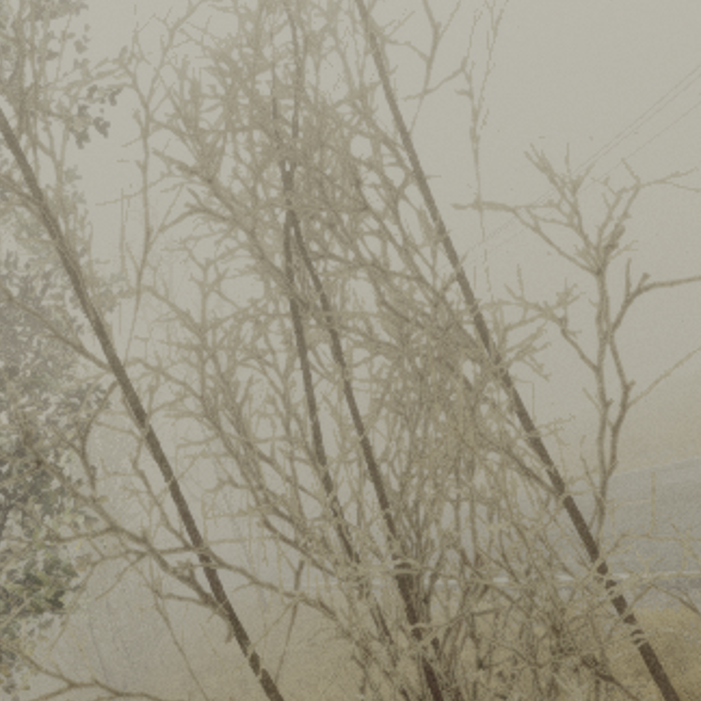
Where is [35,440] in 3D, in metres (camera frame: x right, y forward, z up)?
(-4.04, 9.02, -1.06)

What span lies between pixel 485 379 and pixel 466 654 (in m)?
8.19

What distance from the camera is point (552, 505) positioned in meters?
21.9

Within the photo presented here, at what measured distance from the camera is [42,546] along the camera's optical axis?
7.67 meters

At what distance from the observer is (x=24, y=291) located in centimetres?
1008

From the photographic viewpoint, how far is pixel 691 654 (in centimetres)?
914

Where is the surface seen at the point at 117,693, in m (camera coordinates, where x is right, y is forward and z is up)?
(-1.50, 4.80, -2.14)

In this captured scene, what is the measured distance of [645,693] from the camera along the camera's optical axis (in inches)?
332

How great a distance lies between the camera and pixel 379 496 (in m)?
5.93

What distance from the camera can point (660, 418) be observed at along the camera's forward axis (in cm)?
2972

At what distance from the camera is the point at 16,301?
558 cm

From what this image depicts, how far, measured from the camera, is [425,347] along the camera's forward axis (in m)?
5.99

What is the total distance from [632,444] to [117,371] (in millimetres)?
23187
